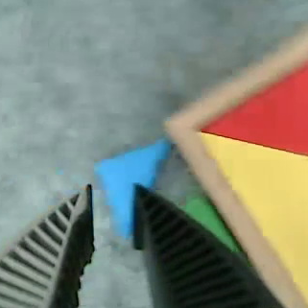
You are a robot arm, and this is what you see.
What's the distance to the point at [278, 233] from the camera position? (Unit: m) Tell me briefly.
About 0.182 m from the camera.
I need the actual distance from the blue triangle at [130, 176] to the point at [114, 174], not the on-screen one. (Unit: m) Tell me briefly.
About 0.007 m.
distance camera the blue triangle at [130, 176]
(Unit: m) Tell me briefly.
Estimated at 0.187 m.
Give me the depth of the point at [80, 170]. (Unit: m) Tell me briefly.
0.199 m or so.
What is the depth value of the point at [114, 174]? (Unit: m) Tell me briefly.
Maybe 0.187 m.
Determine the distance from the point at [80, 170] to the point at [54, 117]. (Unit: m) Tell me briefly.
That's roughly 0.028 m.
